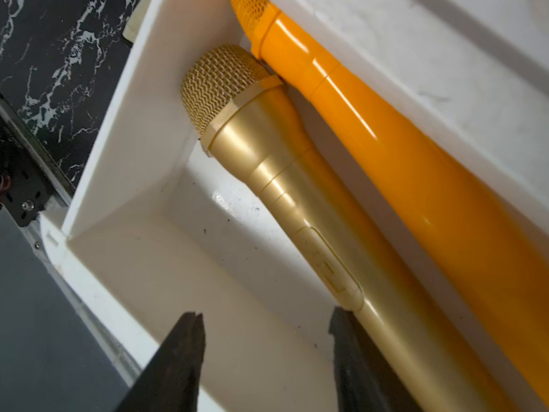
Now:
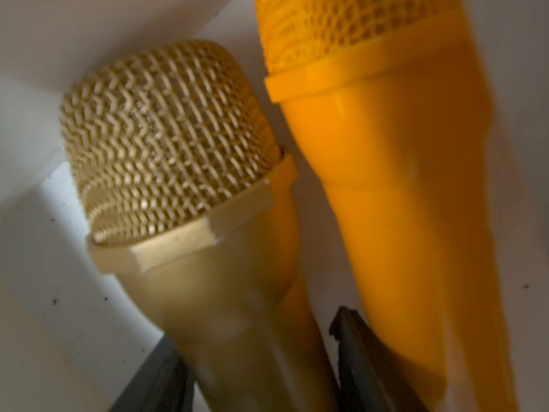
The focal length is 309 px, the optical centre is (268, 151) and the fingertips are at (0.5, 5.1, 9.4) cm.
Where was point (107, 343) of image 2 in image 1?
[234, 250]
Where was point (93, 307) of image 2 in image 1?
[224, 229]
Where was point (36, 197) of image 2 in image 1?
[184, 174]
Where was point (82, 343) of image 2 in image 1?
[222, 252]
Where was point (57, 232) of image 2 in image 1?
[198, 190]
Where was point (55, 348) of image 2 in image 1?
[209, 259]
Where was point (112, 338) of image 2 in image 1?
[239, 246]
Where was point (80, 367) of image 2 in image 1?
[224, 268]
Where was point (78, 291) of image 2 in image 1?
[213, 221]
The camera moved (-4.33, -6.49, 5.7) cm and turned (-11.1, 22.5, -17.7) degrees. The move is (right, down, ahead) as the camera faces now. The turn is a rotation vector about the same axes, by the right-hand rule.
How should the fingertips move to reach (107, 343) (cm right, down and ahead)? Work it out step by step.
Same point in image 1: (234, 250)
Lens distortion: small
Corrected for the turn = (234, 250) rotated by (11.1, -22.5, 17.7) degrees = (80, 160)
Shift in y = 160 - 343 = -183 px
Pixels from centre = 160 - 151 = 9 px
Depth = (focal length * move down - pixels from centre * move ahead) / shift = (309 * (-6.49) - 9 * 5.7) / (-183) = (-2005.41 - 51.3) / (-183) = -2056.71 / (-183) = 11.2 cm
Right of the camera ~ -5.8 cm
Down from the camera ~ 6.4 cm
From the fingertips = (right, down, depth) - fingertips = (-5.8, 6.4, 11.2) - (0.5, 5.1, 9.4) = (-6.3, 1.3, 1.8) cm
Between the fingers? no
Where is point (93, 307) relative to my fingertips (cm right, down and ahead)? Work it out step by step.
Same point in image 1: (224, 229)
Lens distortion: small
Corrected for the turn = (224, 229) rotated by (11.1, -22.5, 17.7) degrees = (74, 135)
Shift in y = 135 - 307 = -172 px
Pixels from centre = 135 - 151 = -16 px
Depth = (focal length * move down - pixels from centre * move ahead) / shift = (309 * (-6.49) - (-16) * 5.7) / (-172) = (-2005.41 - (-91.2)) / (-172) = -1914.21 / (-172) = 11.1 cm
Right of the camera ~ -6.2 cm
Down from the camera ~ 5.3 cm
From the fingertips = (right, down, depth) - fingertips = (-6.2, 5.3, 11.1) - (0.5, 5.1, 9.4) = (-6.7, 0.2, 1.7) cm
Between the fingers? no
